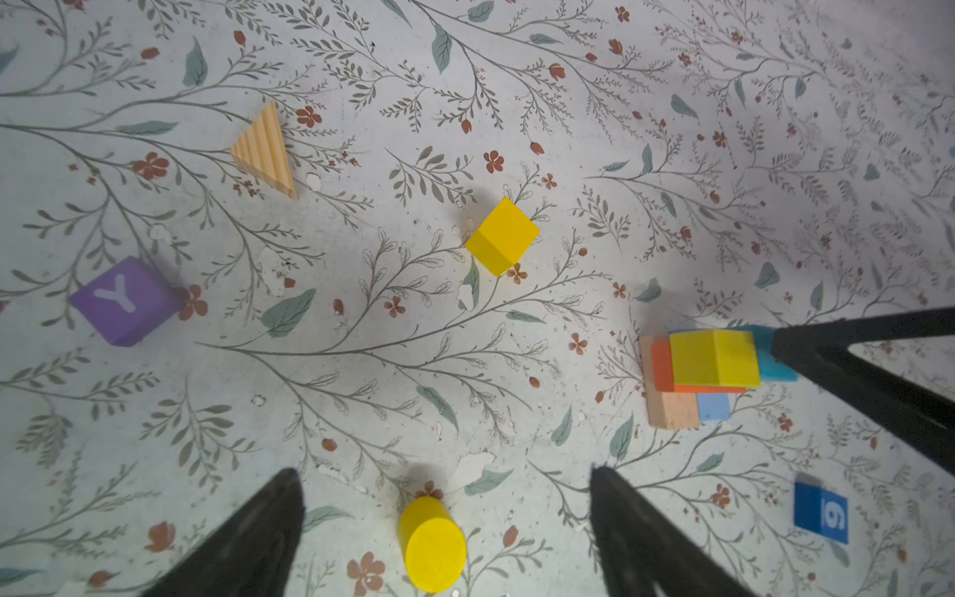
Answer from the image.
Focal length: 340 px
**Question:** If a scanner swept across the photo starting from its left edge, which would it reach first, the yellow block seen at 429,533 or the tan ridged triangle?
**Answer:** The tan ridged triangle

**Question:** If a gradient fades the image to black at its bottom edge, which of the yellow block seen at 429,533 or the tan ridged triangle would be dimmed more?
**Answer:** The yellow block

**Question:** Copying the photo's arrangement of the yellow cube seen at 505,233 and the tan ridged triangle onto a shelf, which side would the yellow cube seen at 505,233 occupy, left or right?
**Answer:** Right

